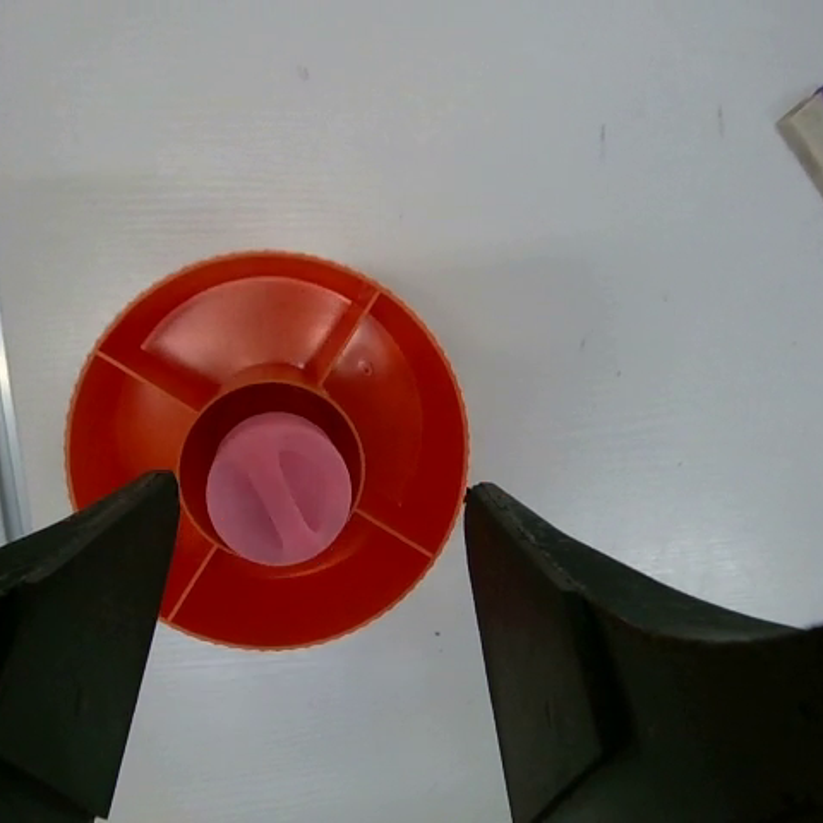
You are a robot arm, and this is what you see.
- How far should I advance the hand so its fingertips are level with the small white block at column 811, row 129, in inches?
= 9.8
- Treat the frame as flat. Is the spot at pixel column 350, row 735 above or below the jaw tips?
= below
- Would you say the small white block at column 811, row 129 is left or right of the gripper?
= right
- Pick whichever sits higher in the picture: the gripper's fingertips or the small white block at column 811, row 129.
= the small white block at column 811, row 129
